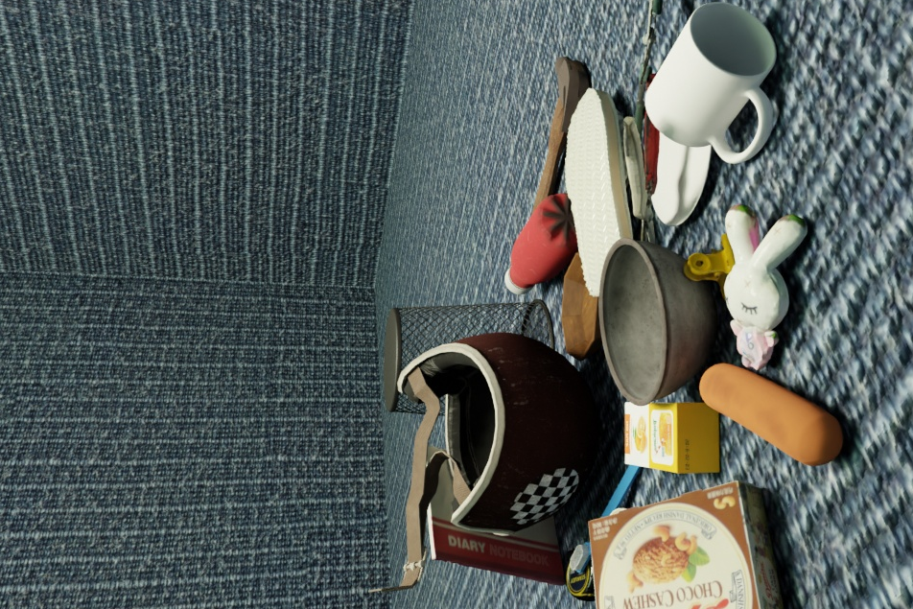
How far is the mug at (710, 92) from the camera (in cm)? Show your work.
Opposite edges: (726, 2), (726, 162)
Physical size parallel to the image plane ≈ 12.8 cm
Size in pixels = 162 - 2 = 160 px
Focal length ≈ 880 px
Distance = focal length * physical size / size in pixels = 880 * 12.8 / 160 = 70.4 cm
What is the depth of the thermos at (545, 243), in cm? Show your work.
Opposite edges: (568, 197), (511, 292)
Physical size parallel to the image plane ≈ 14.4 cm
Size in pixels = sqrt((568 - 511)^2 + (292 - 197)^2) = 111 px
Distance = focal length * physical size / size in pixels = 880 * 14.4 / 111 = 114.2 cm
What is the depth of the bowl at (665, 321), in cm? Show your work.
Opposite edges: (647, 241), (647, 404)
Physical size parallel to the image plane ≈ 14.2 cm
Size in pixels = 404 - 241 = 163 px
Distance = focal length * physical size / size in pixels = 880 * 14.2 / 163 = 76.7 cm
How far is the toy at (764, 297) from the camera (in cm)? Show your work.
Opposite edges: (785, 215), (757, 370)
Physical size parallel to the image plane ≈ 11.7 cm
Size in pixels = sqrt((785 - 757)^2 + (370 - 215)^2) = 158 px
Distance = focal length * physical size / size in pixels = 880 * 11.7 / 158 = 65.2 cm
